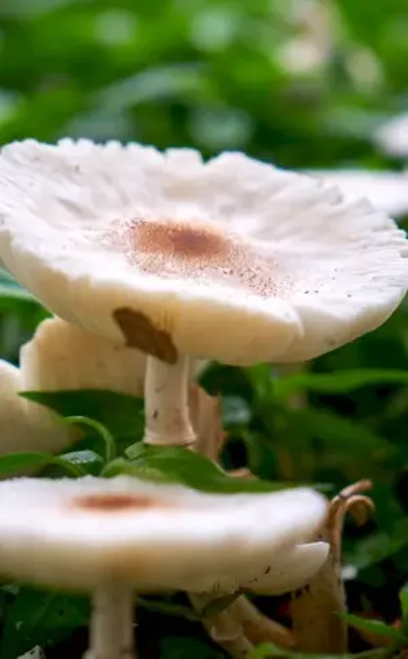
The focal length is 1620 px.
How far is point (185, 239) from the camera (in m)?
0.40
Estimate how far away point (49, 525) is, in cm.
30.7
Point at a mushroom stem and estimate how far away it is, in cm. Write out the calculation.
Location: (167, 402)
Edges: (165, 362), (169, 444)
Apparent size = sqrt((169 - 165)^2 + (444 - 362)^2) = 82 px
True size ≈ 2.0 cm
Depth = focal length * true size / apparent size = 1620 * 2.0 / 82 = 39.5 cm
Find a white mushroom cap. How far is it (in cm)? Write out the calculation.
Location: (276, 572)
Edges: (206, 591), (327, 555)
Apparent size = sqrt((327 - 206)^2 + (591 - 555)^2) = 126 px
True size ≈ 2.8 cm
Depth = focal length * true size / apparent size = 1620 * 2.8 / 126 = 36.0 cm
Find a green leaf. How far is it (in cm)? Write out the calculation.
Location: (185, 472)
Edges: (106, 465), (287, 487)
Apparent size = sqrt((287 - 106)^2 + (487 - 465)^2) = 182 px
True size ≈ 4.1 cm
Depth = focal length * true size / apparent size = 1620 * 4.1 / 182 = 36.5 cm
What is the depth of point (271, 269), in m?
0.40
